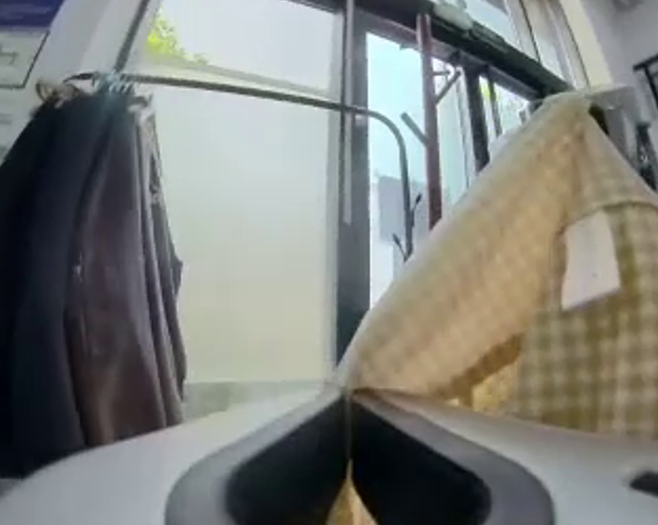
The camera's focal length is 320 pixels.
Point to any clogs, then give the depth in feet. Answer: The camera can't see the clogs from here.
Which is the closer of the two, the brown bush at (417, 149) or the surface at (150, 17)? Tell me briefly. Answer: I can't see the brown bush here.
